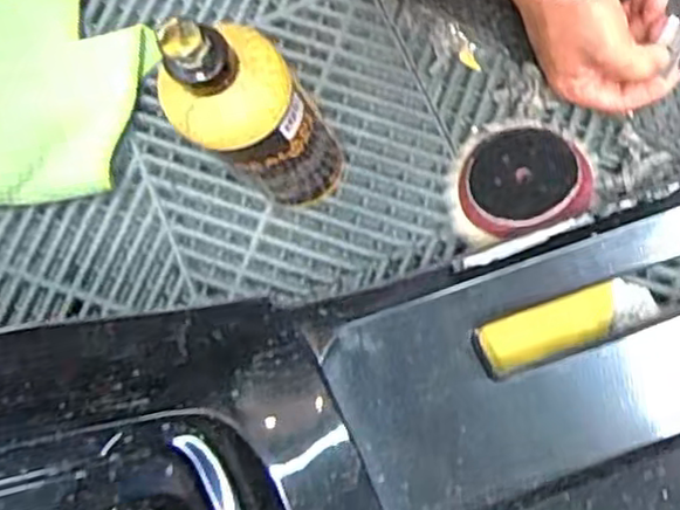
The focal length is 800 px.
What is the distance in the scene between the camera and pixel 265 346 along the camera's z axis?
51.2 centimetres

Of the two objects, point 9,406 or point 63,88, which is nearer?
point 9,406

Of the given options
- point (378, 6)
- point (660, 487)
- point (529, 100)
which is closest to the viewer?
point (660, 487)

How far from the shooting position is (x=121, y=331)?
482mm

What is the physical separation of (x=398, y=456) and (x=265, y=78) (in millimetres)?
235

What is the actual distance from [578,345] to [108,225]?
0.33 meters

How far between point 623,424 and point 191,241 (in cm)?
31.1

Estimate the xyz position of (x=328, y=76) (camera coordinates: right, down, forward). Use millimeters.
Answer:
(-6, -128, 574)

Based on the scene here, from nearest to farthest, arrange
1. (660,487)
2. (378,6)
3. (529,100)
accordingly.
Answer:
(660,487), (529,100), (378,6)

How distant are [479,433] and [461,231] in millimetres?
129

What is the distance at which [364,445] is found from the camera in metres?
0.50

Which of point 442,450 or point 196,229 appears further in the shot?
point 196,229

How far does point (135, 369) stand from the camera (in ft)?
1.62

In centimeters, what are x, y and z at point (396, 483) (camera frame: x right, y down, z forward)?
(3.7, 13.4, 48.8)

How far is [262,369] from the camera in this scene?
1.691ft

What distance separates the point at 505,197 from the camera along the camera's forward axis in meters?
0.50

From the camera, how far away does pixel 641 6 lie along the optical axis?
19.11 inches

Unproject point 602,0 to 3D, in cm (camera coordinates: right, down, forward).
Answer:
(15.7, -15.4, 45.0)

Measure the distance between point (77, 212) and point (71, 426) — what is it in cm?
16.4

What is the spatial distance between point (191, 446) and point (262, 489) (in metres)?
0.05

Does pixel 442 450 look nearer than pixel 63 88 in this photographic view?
Yes

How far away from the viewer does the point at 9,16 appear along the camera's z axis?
0.61 meters

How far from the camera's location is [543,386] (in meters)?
0.49
